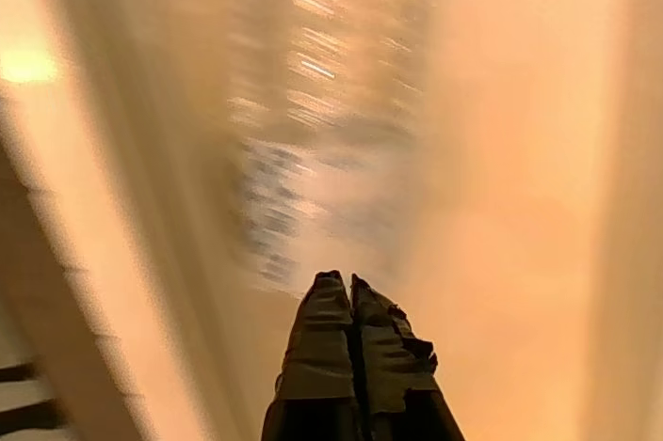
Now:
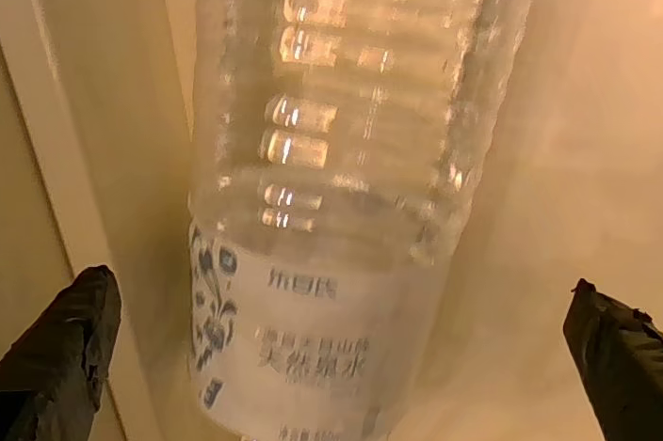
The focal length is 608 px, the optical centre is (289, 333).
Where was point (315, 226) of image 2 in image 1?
[338, 124]
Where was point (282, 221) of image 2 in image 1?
[313, 125]
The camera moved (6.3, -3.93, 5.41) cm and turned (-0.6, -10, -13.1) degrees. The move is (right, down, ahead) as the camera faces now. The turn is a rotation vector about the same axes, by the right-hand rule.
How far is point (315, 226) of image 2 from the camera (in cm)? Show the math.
Same point in image 1: (338, 124)
Lens distortion: small
Corrected for the turn = (338, 124) rotated by (0.6, 10, 13.1) degrees = (496, 139)
Disparity in x = 496 - 315 = 181 px
Pixels from centre = 496 - 289 = 207 px
Depth = (focal length * move right - pixels from centre * move ahead) / disparity = (608 * 6.3 - 207 * 5.41) / 181 = (3830.4 - 1119.87) / 181 = 2710.53 / 181 = 15.0 cm
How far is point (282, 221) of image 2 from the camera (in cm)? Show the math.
Same point in image 1: (313, 125)
Lens distortion: small
Corrected for the turn = (313, 125) rotated by (0.6, 10, 13.1) degrees = (470, 135)
Disparity in x = 470 - 282 = 188 px
Pixels from centre = 470 - 289 = 181 px
Depth = (focal length * move right - pixels from centre * move ahead) / disparity = (608 * 6.3 - 181 * 5.41) / 188 = (3830.4 - 979.21) / 188 = 2851.19 / 188 = 15.2 cm
